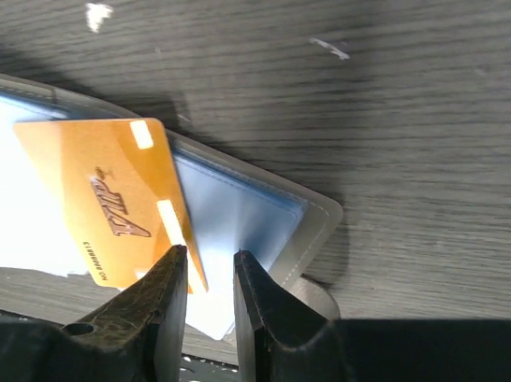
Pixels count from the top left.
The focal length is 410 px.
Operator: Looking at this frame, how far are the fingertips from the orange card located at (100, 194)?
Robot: 46 millimetres in a straight line.
